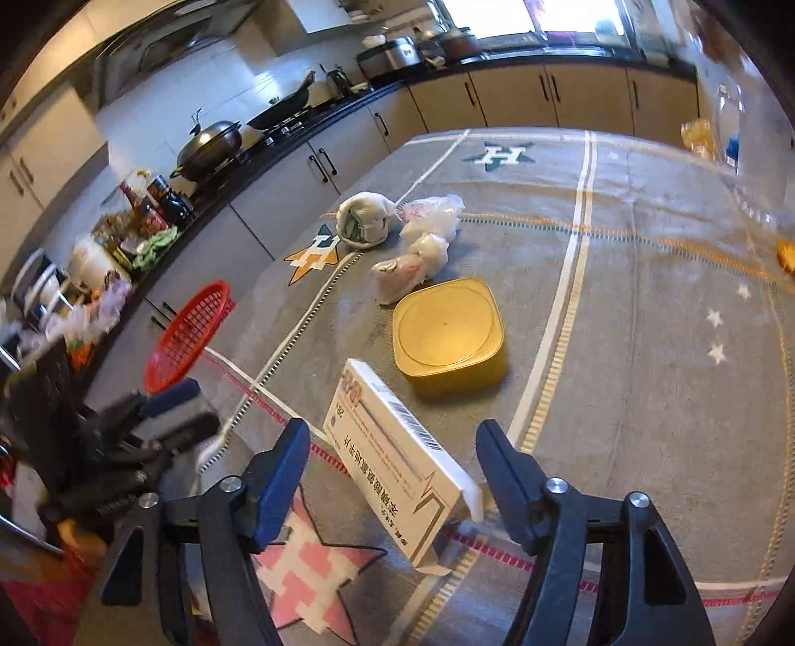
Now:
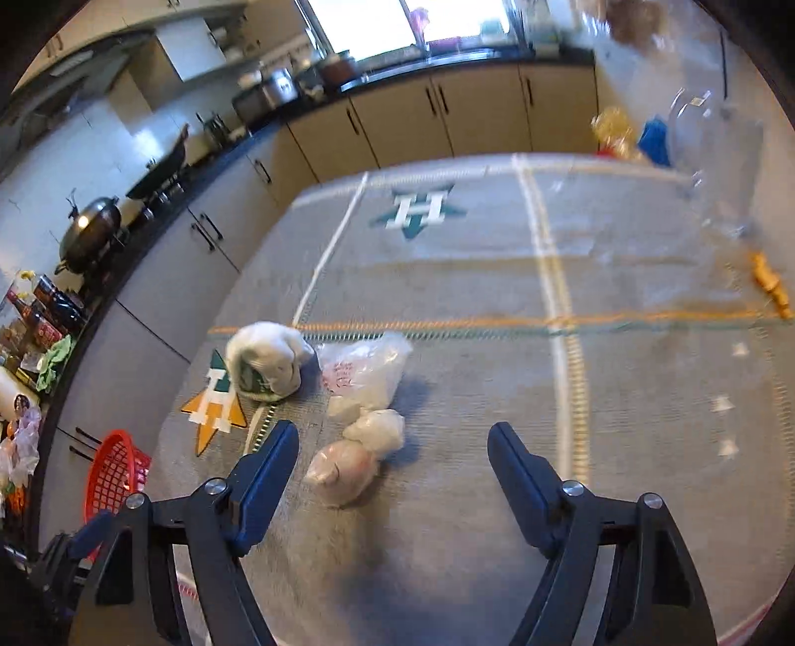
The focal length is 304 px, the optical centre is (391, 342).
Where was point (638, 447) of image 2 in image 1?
[624, 312]
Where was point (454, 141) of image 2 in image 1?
hidden
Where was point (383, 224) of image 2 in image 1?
[472, 161]
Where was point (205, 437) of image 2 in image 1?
[301, 273]
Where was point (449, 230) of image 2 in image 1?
[519, 169]
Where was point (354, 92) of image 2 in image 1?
[473, 67]
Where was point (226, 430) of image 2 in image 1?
[320, 268]
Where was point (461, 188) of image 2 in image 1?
[538, 147]
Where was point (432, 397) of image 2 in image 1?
[475, 252]
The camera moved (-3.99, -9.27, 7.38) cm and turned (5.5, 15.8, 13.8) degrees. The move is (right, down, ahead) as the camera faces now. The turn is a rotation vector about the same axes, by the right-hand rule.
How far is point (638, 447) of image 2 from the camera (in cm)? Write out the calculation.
Match in image 1: (624, 312)
Lens distortion: too large to triangulate
Estimated depth ≈ 12.0 cm
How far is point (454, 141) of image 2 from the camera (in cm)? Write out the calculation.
Match in image 1: hidden, so can't triangulate
Estimated depth ≈ 111.6 cm
